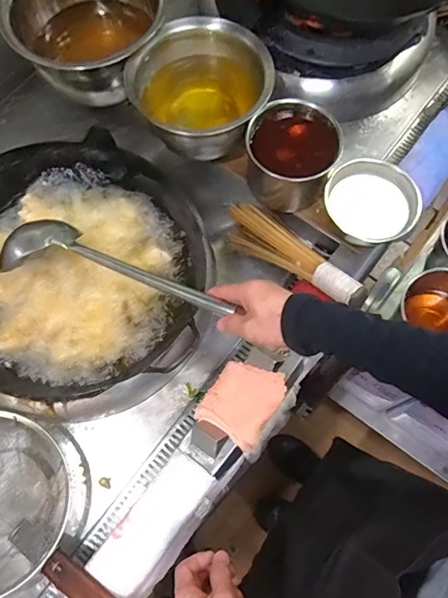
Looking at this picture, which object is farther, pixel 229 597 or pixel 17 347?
pixel 17 347

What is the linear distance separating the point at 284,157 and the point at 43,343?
1.751 ft

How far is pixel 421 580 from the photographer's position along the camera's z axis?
322 mm

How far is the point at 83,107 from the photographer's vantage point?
103.8 centimetres

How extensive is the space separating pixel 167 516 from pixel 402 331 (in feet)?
1.514

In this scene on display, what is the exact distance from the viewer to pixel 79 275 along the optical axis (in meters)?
0.758

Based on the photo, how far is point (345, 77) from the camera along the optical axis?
988mm

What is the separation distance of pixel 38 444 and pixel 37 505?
10.7 cm

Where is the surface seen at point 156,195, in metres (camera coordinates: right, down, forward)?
(-0.125, -0.186, 0.837)

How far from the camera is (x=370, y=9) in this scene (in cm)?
108.1

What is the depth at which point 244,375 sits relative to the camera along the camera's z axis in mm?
746

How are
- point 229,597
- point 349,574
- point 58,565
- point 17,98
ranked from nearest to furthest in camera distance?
point 349,574
point 229,597
point 58,565
point 17,98

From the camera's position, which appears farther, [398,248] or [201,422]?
[398,248]

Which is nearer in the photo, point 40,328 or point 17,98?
point 40,328

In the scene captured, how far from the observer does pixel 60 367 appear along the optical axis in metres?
0.699

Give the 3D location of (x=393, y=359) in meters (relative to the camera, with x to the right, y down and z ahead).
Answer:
(0.191, 0.070, 0.489)

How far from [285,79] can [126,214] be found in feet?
1.555

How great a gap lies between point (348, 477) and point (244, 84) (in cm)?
73.9

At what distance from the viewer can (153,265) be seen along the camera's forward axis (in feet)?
2.509

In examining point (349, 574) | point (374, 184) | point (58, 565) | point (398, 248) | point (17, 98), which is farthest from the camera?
point (398, 248)

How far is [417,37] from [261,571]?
1.132 metres

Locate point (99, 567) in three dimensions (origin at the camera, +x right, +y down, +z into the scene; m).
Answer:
(-0.192, 0.413, 0.643)

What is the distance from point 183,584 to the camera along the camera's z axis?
488 millimetres
